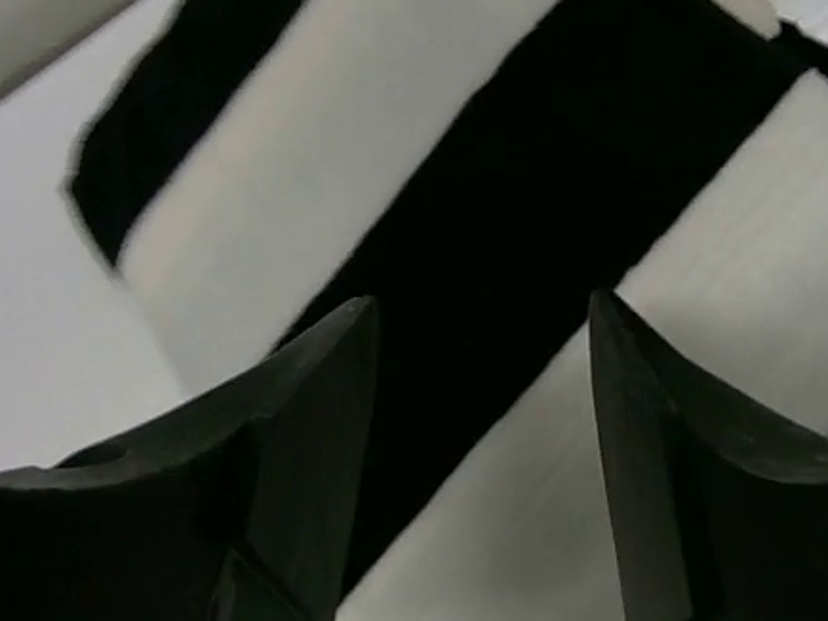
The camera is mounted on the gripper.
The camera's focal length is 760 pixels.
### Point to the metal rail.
no metal rail visible

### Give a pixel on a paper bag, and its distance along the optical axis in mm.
can't see any paper bag

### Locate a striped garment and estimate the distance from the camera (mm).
column 526, row 113, 197 mm

